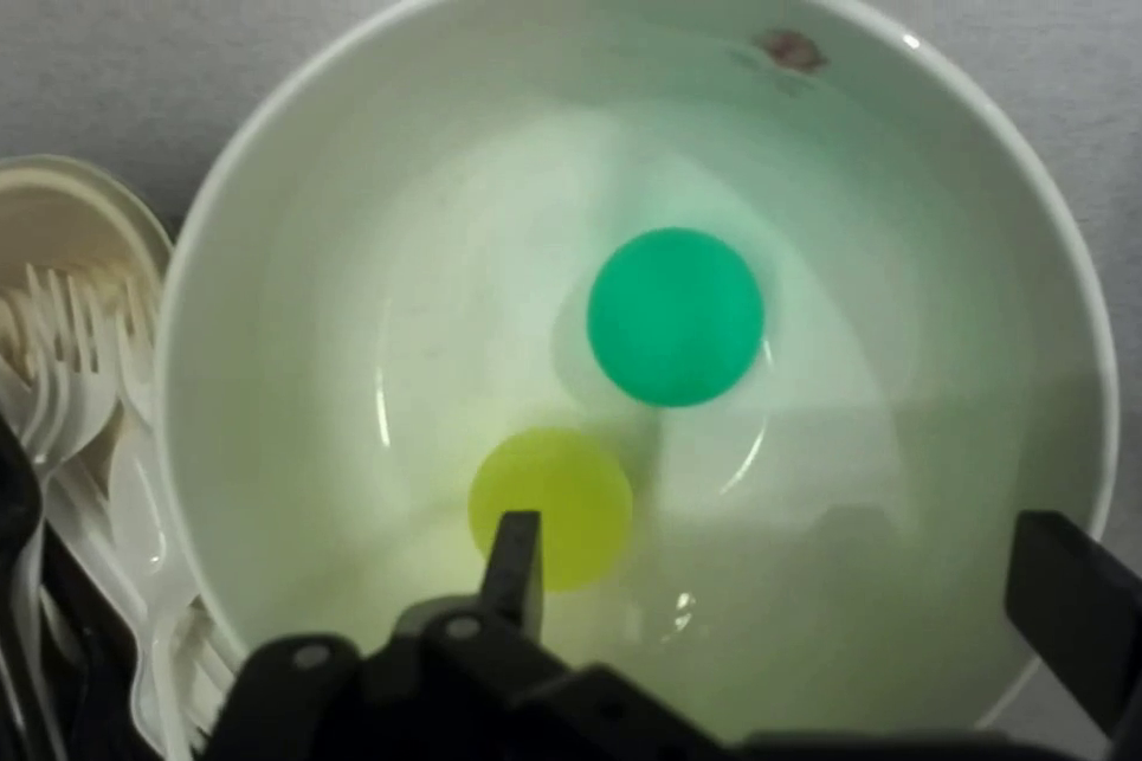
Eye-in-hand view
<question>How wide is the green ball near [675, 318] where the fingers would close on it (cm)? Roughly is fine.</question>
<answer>I'd estimate 4 centimeters.</answer>
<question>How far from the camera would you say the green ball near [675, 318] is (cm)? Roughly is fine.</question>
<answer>Roughly 20 centimeters from the viewpoint.</answer>
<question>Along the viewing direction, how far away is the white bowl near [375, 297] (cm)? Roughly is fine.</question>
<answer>About 21 centimeters from the camera.</answer>
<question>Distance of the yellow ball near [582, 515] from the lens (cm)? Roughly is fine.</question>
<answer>I'd estimate 22 centimeters.</answer>
